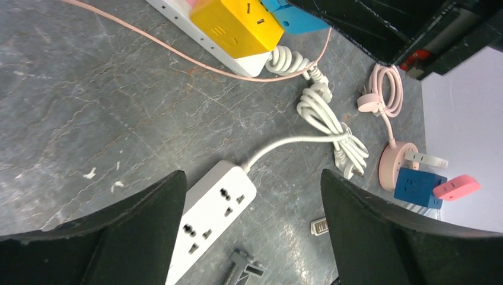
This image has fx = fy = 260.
[request] If a grasp were aimed at the exact centre of this view, on which side of the gripper would the blue plug near (416, 182) be, left or right?
[reply] Right.
[request] To guard the yellow adapter near (236, 22) against a sideways collision with the pink charger near (463, 185), on which side of the yellow adapter near (236, 22) should a bumper go, right or left?
[reply] Right.
[request] From the camera's perspective, if the gripper moves sideways to knock the pink charger near (463, 185) aside, is the gripper side farthest from the pink charger near (463, 185) its right or left?
[reply] Left.
[request] In pixel coordinates with the origin at the top-left and y increasing downward, which has the smaller y value: the yellow adapter near (236, 22) or the blue plug near (416, 182)?
[reply] The yellow adapter.
[request] Suppose a coordinate system puts the yellow adapter near (236, 22) at a higher x than the blue plug near (416, 182). Toward which image side, left or right, does x increase?
[reply] Left.
[request] If the gripper always grabs whichever remaining object is closest to the camera, would it grab the yellow adapter near (236, 22) earlier than the blue plug near (416, 182)?
[reply] Yes.
